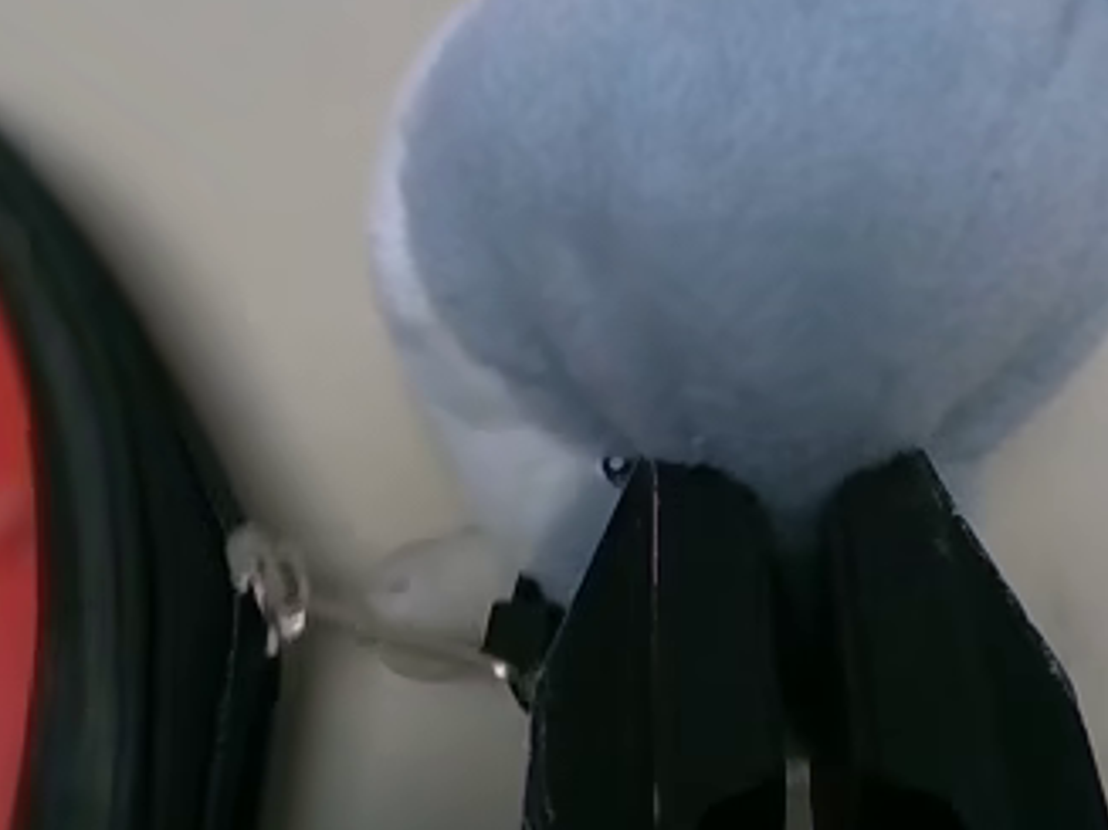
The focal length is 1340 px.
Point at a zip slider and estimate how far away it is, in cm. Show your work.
Position in the image: (262, 564)
Edges: (244, 527), (299, 636)
Size in pixels = √((299 - 244)² + (636 - 527)²) = 122 px
True size ≈ 1.3 cm
Depth = focal length · true size / size in pixels = 1340 · 1.3 / 122 = 14.3 cm
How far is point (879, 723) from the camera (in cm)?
8.6
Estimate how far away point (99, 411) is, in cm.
13.0
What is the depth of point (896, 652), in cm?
9.1
